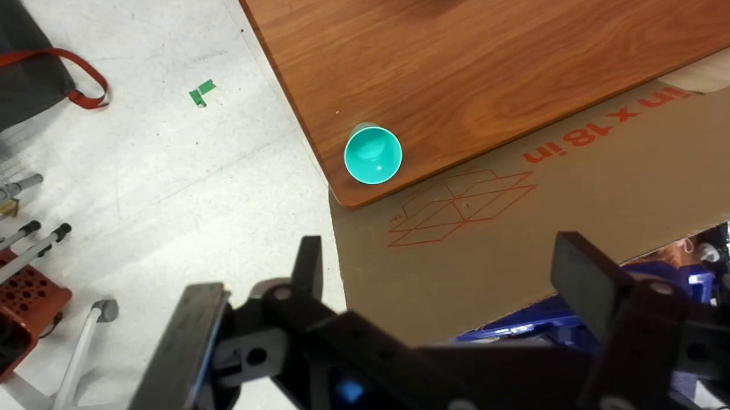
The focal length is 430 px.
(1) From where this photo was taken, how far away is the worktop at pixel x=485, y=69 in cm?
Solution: The worktop at pixel x=485, y=69 sits about 40.3 cm away.
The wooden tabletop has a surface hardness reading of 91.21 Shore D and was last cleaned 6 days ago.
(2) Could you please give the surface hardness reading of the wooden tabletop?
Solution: The tabletop's surface hardness reading is 91.21 Shore D.
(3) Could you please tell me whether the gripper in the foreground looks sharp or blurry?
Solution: The gripper in the foreground looks somewhat blurry.
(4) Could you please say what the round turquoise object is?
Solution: It appears to be a cup, seen from above.
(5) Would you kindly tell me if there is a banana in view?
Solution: No, there isn't.
